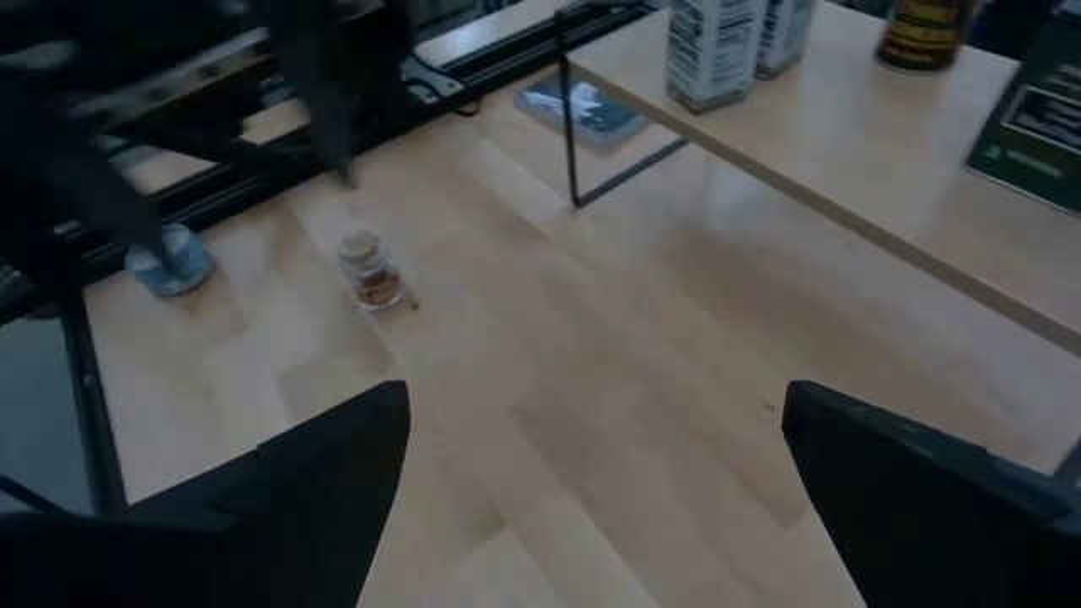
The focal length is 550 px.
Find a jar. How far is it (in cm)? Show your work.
Location: (365, 264)
Endpoints: (349, 236), (390, 305)
Size in pixels = √((390 − 349)² + (305 − 236)²) = 80 px
Actual size ≈ 6.6 cm
Depth = focal length × actual size / size in pixels = 550 × 6.6 / 80 = 45.4 cm
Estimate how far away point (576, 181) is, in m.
0.551
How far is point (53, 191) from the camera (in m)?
0.172
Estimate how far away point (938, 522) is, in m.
0.069
